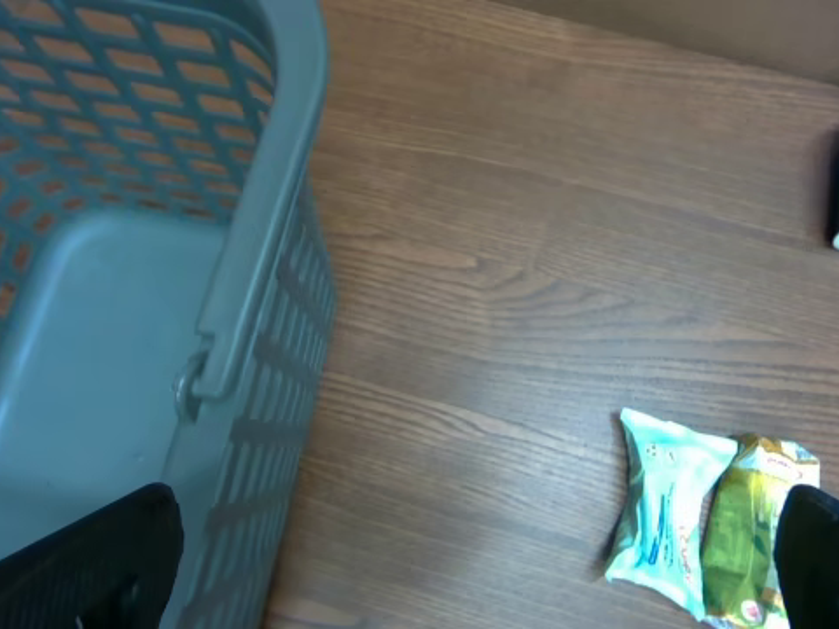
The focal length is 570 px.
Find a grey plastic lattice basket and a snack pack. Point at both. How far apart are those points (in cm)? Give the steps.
Grey plastic lattice basket: at (123, 290), depth ≈ 45.4 cm
Snack pack: at (682, 456), depth ≈ 41.5 cm
Difference across the image ≈ 45.2 cm
Depth difference = 45.4 - 41.5 = 3.9 cm
Distance = sqrt(difference across the image^2 + depth difference^2) = sqrt(45.2^2 + 3.9^2) = 45.4 cm
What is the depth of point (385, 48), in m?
0.53
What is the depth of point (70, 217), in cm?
45.0
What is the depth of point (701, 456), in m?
0.41
